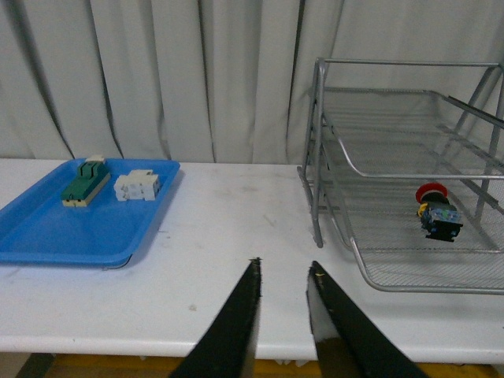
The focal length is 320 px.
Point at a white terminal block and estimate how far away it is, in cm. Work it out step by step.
Position in the image: (136, 185)
Endpoints: (114, 185), (159, 184)
Size in pixels = sqrt((159 - 114)^2 + (185 - 184)^2) = 45 px
True size ≈ 8.2 cm
Distance from the camera = focal length * true size / size in pixels = 320 * 8.2 / 45 = 58.3 cm
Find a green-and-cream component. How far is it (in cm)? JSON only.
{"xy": [84, 180], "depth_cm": 61.7}
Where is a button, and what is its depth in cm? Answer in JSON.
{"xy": [439, 213], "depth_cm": 36.4}
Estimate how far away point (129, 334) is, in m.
0.36
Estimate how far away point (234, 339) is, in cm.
6.6
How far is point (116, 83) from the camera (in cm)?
63.4
